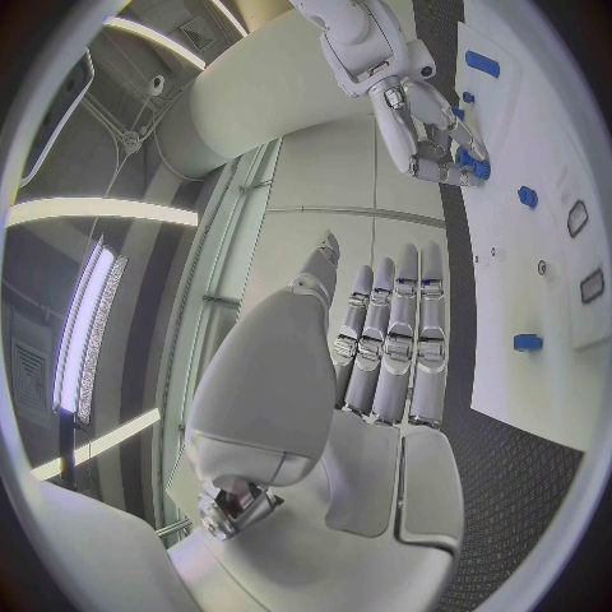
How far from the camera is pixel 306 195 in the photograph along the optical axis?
126.8cm

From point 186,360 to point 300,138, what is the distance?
210.2 cm

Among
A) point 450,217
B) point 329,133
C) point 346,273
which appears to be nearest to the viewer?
point 450,217

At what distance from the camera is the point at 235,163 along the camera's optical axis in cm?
160.8

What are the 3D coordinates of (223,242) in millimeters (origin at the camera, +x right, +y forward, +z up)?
(-889, 1611, 554)

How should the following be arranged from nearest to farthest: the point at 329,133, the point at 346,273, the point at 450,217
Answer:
the point at 450,217, the point at 346,273, the point at 329,133

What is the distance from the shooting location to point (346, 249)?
1.066m

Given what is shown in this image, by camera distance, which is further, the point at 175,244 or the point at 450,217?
the point at 175,244

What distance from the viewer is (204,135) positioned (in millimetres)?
1068

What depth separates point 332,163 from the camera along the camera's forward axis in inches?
48.93

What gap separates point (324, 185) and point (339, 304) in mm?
805

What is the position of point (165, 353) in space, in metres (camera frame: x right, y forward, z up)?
(-1.289, 1.210, -0.311)

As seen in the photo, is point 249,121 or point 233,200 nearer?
point 249,121

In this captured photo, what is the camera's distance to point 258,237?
1371 mm

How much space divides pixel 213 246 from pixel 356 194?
4.555ft

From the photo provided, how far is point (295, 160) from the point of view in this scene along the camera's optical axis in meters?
1.400

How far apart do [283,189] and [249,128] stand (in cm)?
59.4

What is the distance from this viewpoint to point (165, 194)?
1.209 metres

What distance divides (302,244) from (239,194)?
1.138 metres

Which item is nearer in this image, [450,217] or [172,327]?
[450,217]

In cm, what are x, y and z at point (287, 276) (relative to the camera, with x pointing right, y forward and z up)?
(-15.5, 117.5, 18.6)

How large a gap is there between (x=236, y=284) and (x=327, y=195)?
953 millimetres

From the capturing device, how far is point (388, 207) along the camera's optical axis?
1.019 metres
